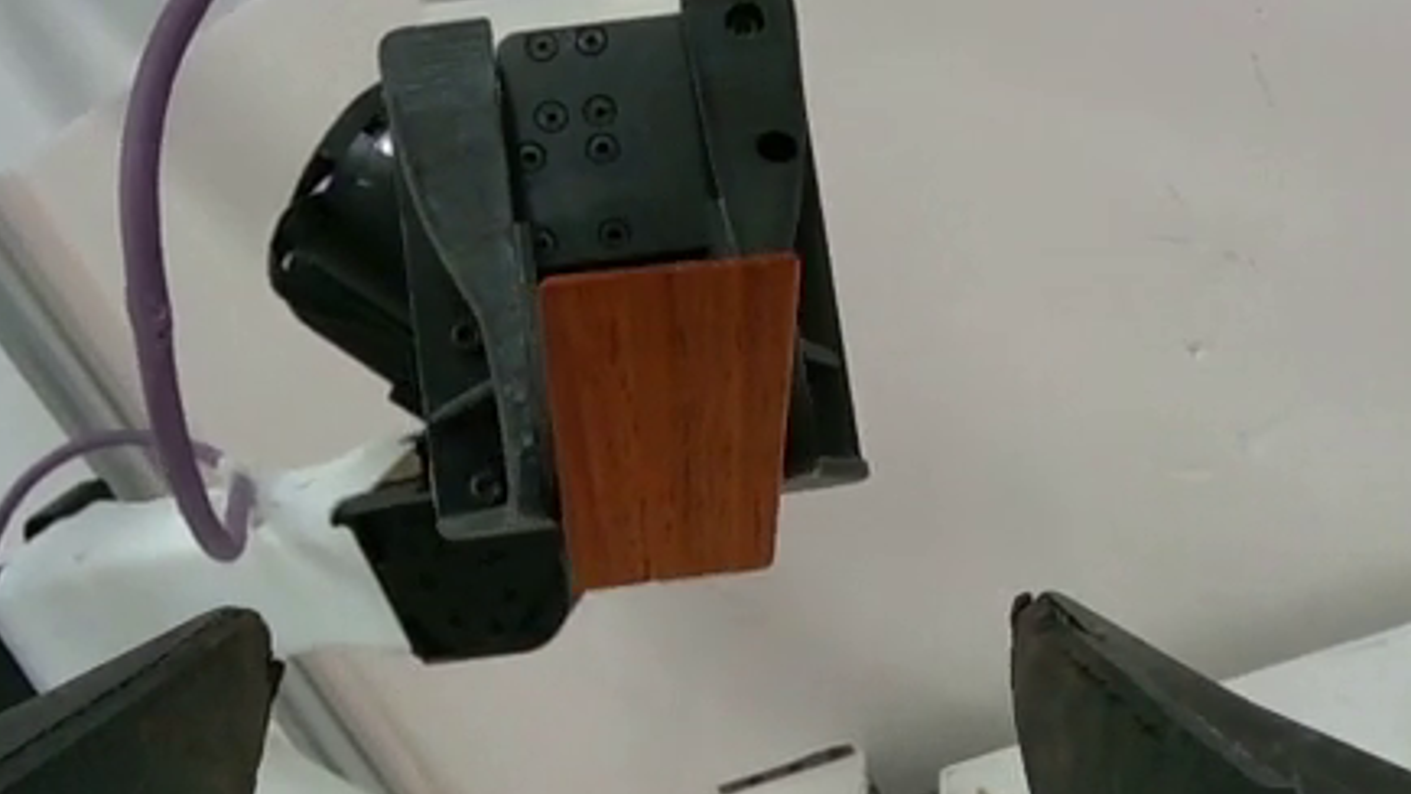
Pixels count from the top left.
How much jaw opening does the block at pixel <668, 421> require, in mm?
31
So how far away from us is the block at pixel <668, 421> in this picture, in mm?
168
